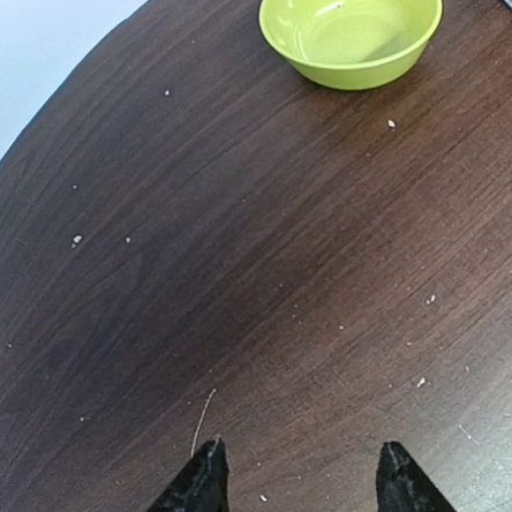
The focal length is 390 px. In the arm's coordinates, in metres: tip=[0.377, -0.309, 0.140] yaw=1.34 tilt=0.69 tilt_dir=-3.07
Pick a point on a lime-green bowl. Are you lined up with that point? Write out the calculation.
Lime-green bowl: at (352, 30)
Where the gripper would land if lowered straight down: (351, 401)
Error right in the picture ≈ 0.012 m
Error up in the picture ≈ 0.246 m
Picture right, in the arm's axes = (cos(yaw), sin(yaw)) = (cos(1.34), sin(1.34)) = (0.229, 0.973)
Picture up, in the arm's axes = (-sin(yaw), cos(yaw)) = (-0.973, 0.229)
Move = error right × picture right + error up × picture up = 0.012 × (0.229, 0.973) + 0.246 × (-0.973, 0.229) = (-0.237, 0.068) m
Target = tip + move = (0.377, -0.309) + (-0.237, 0.068) = (0.140, -0.241) m
Length of the move = √((-0.237)² + 0.068²) = 0.247 m
Lined up (within 0.02 m)? 0.247 ≥ 0.02, so no
